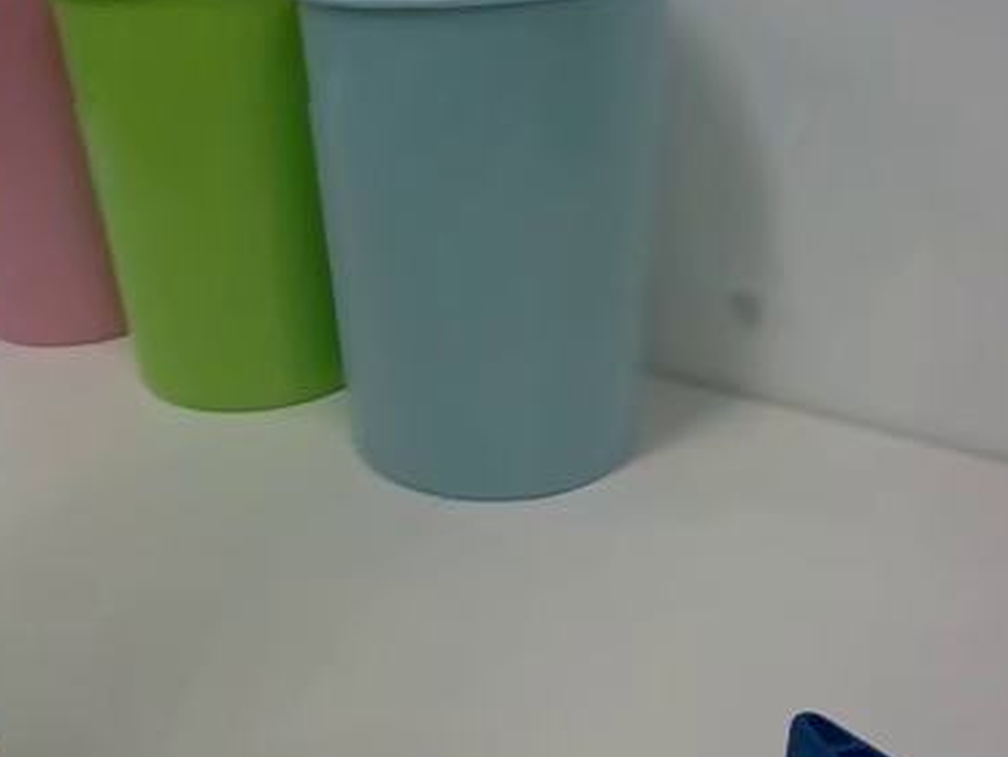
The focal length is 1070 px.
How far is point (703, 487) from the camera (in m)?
0.504
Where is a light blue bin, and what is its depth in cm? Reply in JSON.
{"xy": [487, 168], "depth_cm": 42.4}
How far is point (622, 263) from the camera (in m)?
0.468
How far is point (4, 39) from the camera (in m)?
0.580
